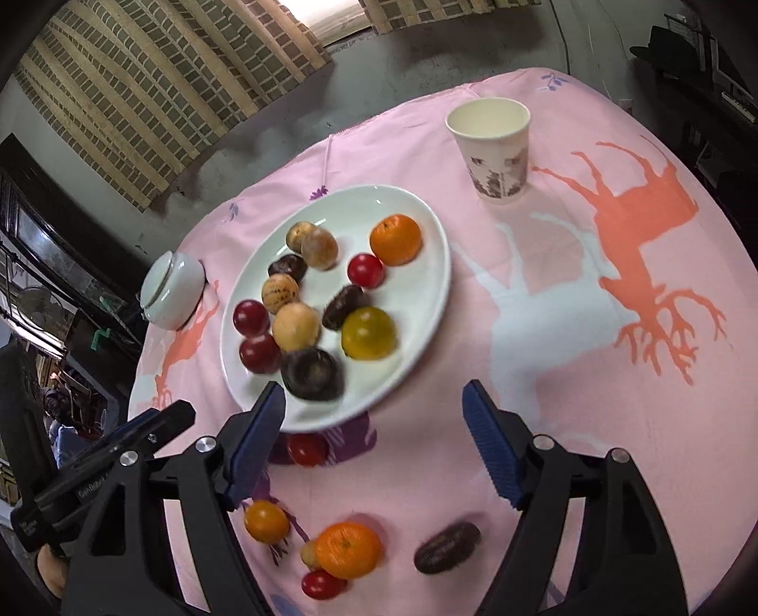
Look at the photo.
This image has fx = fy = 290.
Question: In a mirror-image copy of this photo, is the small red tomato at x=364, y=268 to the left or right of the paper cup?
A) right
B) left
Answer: A

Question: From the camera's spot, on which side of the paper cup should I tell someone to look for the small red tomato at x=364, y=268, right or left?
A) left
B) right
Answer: A

